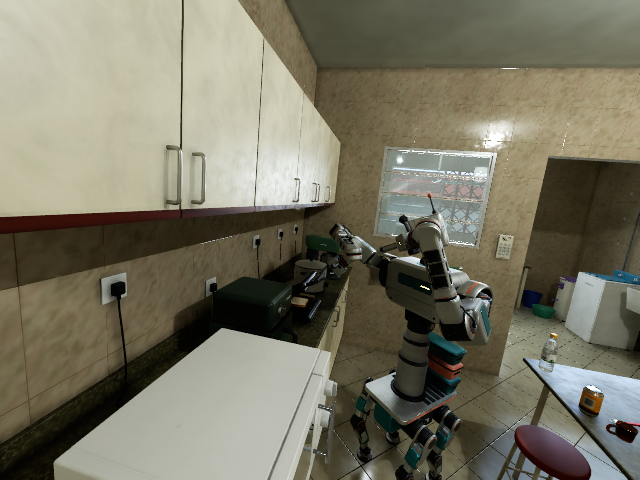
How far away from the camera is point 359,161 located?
2.723 meters

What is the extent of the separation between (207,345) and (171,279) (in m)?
0.477

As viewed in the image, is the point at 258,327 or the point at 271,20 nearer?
the point at 258,327

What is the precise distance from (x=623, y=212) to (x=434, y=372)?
15.408 ft

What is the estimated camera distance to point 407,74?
2520 millimetres

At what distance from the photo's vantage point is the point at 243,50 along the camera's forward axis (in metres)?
0.838

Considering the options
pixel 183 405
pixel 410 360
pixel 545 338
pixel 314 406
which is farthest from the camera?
pixel 545 338

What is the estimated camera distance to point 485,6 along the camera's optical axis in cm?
166.8

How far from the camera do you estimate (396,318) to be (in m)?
2.863

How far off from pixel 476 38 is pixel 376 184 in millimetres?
1308

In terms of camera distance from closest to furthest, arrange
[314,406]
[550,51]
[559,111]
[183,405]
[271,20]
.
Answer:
1. [183,405]
2. [314,406]
3. [271,20]
4. [550,51]
5. [559,111]

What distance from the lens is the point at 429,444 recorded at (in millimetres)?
1327

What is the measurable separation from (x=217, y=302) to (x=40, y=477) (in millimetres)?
598

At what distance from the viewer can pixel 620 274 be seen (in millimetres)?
3746

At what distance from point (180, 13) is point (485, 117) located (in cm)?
263.5

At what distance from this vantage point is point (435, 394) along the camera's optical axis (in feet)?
5.077

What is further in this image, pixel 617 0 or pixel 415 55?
pixel 415 55

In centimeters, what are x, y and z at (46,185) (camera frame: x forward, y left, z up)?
(39.4, 39.6, 7.9)

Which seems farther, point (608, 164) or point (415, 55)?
point (608, 164)

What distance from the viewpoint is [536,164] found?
2.396 meters

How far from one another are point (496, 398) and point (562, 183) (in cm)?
426.0

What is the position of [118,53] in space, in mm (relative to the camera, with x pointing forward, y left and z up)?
(469, 348, 322)

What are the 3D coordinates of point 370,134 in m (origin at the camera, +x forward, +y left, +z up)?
(2.665, -0.495, 1.034)
